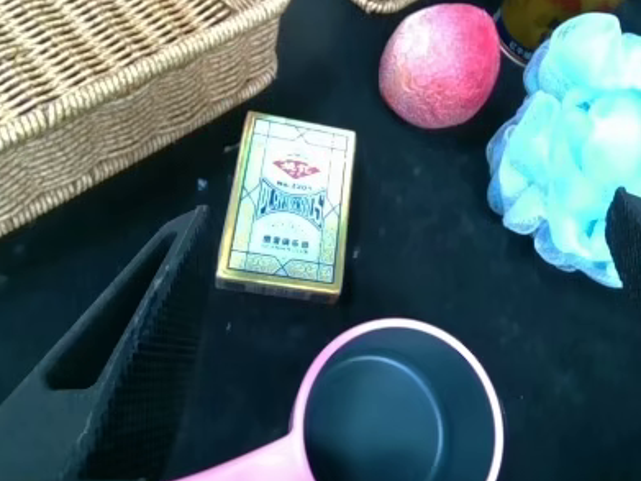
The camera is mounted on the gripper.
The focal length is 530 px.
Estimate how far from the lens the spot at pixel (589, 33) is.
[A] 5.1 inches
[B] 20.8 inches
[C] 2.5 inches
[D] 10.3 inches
[D] 10.3 inches
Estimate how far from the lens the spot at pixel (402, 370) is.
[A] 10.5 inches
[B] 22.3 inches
[A] 10.5 inches
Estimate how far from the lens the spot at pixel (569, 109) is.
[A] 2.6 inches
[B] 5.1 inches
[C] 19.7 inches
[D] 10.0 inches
[D] 10.0 inches
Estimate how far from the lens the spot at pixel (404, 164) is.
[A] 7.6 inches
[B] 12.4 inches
[B] 12.4 inches
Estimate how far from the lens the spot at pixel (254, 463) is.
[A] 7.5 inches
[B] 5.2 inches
[A] 7.5 inches
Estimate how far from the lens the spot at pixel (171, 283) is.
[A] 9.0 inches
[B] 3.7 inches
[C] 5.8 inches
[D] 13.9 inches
[B] 3.7 inches
